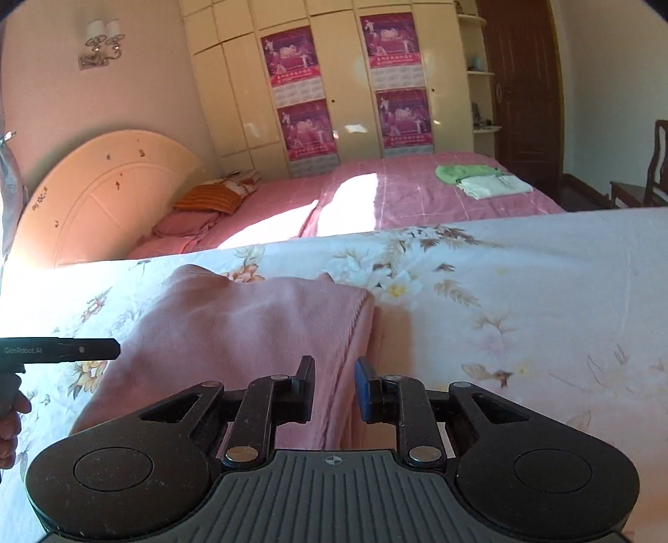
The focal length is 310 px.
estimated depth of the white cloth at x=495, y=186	1.1 m.
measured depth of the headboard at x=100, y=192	1.1 m.
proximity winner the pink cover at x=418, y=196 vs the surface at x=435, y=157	The pink cover at x=418, y=196.
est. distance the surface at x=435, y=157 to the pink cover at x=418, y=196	0.7 m.
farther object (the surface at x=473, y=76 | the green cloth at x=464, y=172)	The surface at x=473, y=76.
